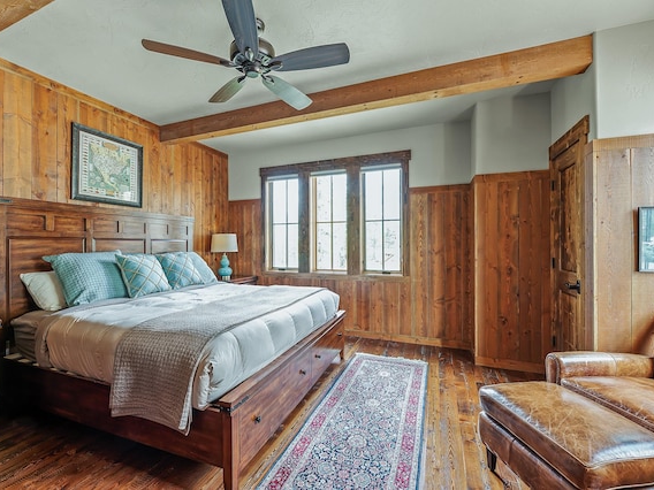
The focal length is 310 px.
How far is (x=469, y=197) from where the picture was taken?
12.3ft

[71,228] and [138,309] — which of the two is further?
[71,228]

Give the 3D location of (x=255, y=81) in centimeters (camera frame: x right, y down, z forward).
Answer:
(-65, -147, 275)

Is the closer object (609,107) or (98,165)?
(609,107)

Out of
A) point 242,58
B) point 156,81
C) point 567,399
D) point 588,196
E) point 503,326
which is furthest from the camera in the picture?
point 503,326

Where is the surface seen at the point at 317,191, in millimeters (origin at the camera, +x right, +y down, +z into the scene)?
(-156, -795, 4595)

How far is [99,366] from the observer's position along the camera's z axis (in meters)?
1.76

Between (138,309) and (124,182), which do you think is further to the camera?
(124,182)

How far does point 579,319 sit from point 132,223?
4.33 metres

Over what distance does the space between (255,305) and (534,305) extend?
9.09ft

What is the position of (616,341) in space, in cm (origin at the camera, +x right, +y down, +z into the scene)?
(194, 65, 215)

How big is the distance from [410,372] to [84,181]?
3.75 m

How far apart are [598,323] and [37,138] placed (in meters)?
4.67

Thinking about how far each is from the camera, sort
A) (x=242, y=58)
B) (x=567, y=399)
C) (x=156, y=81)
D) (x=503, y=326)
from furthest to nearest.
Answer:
(x=503, y=326) > (x=156, y=81) > (x=242, y=58) > (x=567, y=399)

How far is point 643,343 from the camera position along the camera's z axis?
6.89 feet

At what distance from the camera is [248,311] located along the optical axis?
6.99 ft

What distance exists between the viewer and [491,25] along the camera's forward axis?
213 cm

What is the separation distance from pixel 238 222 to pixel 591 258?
4345 millimetres

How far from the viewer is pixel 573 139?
8.30 feet

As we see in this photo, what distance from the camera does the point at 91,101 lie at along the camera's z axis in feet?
9.94

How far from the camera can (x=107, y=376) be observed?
5.73ft

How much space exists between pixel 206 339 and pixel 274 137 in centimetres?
337

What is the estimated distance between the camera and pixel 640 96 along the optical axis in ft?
6.99
